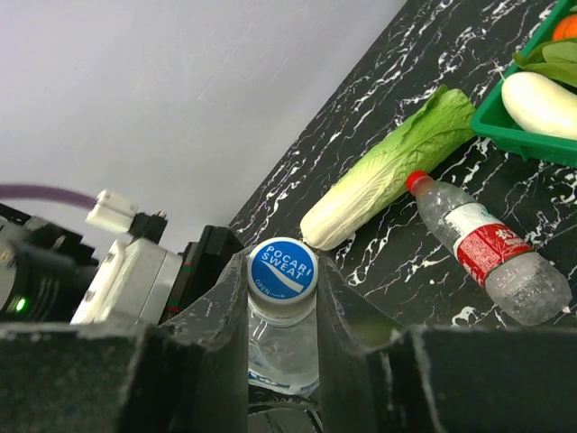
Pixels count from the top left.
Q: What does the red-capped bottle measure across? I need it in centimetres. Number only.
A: 5.8
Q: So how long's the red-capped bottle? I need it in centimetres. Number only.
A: 22.6
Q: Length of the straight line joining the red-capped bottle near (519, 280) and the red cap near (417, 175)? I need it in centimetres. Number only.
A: 19.4
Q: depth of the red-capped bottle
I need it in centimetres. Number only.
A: 32.0
